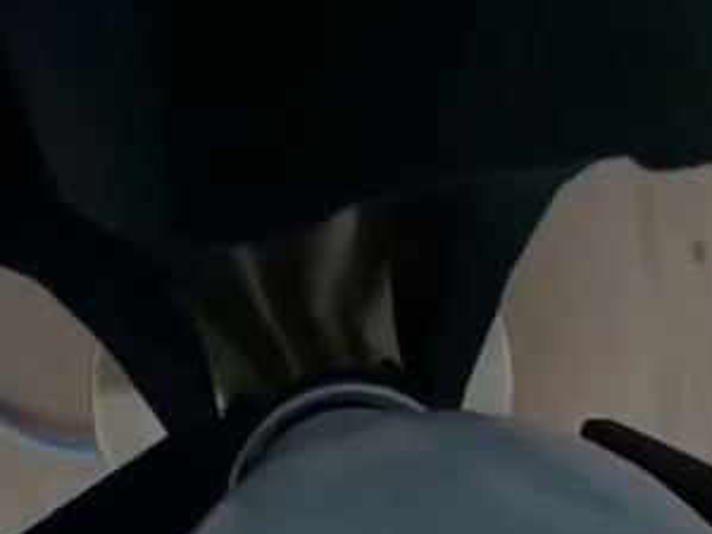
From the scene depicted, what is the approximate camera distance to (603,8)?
38mm

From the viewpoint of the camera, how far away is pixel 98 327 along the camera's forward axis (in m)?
0.11

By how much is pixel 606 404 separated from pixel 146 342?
0.425 ft

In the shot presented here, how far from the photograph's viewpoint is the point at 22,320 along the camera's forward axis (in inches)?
6.93

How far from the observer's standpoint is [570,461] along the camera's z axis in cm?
6.4

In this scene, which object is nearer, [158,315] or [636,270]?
[158,315]

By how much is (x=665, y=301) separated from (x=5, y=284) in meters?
0.16

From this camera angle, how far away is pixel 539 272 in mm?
193

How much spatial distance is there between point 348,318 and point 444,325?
0.04 metres

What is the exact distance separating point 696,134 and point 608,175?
15.4 cm

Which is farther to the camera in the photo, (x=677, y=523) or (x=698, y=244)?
(x=698, y=244)

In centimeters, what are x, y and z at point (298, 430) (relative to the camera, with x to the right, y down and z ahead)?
(-0.8, 2.2, 10.2)

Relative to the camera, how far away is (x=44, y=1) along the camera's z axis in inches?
1.34

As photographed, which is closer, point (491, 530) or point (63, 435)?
point (491, 530)

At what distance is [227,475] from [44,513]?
109mm

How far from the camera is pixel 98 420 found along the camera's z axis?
17.6cm

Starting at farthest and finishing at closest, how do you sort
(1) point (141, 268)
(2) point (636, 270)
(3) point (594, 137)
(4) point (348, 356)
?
(2) point (636, 270) > (4) point (348, 356) > (1) point (141, 268) > (3) point (594, 137)

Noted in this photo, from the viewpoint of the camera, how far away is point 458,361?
13.3cm

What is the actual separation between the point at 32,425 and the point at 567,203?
0.456 ft

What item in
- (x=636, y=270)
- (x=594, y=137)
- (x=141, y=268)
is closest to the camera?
(x=594, y=137)

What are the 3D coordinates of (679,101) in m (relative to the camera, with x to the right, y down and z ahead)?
(0.017, -0.009, 0.043)

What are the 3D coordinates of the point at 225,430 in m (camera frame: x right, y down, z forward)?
(-0.018, 0.022, 0.103)

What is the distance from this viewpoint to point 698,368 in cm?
20.2
